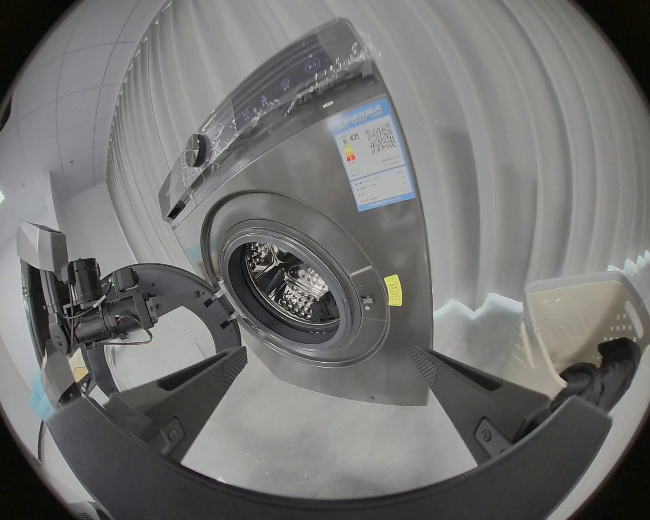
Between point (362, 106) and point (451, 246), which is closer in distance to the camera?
point (362, 106)

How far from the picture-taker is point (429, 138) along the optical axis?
0.437m

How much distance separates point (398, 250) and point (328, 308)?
16.50 inches

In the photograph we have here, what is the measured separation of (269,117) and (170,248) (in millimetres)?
1875

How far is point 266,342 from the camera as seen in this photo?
0.498 metres

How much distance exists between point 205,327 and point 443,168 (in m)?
0.853

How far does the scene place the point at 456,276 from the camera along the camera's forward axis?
622 millimetres

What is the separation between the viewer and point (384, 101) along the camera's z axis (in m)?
0.134

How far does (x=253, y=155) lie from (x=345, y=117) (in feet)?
0.435

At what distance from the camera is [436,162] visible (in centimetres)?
46.7

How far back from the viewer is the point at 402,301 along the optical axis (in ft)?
0.801

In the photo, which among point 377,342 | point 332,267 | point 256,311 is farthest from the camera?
point 256,311

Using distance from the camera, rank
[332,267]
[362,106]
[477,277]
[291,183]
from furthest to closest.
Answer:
[477,277] → [332,267] → [291,183] → [362,106]

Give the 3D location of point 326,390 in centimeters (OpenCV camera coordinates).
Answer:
(0.6, 45.4, 53.0)

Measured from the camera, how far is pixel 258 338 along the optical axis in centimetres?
50.2

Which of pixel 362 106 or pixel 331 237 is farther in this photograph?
pixel 331 237

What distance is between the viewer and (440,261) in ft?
1.970

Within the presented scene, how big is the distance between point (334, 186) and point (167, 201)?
44.5 centimetres

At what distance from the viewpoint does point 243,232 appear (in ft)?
0.995

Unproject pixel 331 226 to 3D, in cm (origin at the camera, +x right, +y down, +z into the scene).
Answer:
(0.9, -4.5, 23.3)

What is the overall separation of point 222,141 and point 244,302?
0.385 meters

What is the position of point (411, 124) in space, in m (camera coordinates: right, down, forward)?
(0.264, -0.413, 0.421)
